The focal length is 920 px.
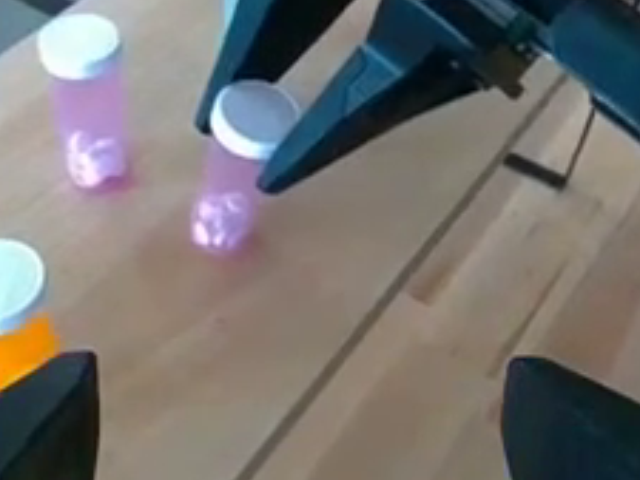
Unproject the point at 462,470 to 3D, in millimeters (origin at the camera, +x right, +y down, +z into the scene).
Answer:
(64, 106, 430)

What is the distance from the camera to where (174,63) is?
0.375 meters

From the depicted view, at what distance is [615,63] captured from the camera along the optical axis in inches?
9.32

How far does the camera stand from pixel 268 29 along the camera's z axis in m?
0.289

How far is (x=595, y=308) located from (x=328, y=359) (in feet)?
0.829

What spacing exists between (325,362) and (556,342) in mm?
228

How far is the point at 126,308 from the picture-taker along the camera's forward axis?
296 millimetres

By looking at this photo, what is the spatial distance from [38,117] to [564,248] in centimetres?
30.2

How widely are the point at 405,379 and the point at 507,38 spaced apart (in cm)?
23.7

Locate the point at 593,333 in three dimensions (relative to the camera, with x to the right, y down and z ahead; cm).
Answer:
(13.8, 4.8, 48.6)

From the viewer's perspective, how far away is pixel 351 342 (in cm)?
29.7

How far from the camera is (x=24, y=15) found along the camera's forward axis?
2.032m

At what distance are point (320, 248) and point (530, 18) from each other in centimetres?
10.6

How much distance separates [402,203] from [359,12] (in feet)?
0.381

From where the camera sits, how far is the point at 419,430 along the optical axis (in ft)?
1.451

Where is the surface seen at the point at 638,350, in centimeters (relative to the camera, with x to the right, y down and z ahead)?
(15.9, 5.6, 48.1)

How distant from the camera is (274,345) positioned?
290mm

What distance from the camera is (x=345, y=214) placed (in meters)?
0.328
